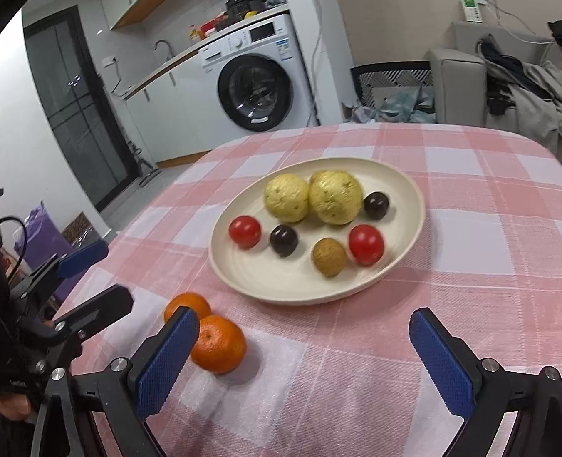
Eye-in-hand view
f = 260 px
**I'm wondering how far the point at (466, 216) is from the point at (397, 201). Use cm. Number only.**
7.0

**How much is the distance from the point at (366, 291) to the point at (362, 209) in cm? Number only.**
9.2

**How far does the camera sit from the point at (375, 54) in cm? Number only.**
129.9

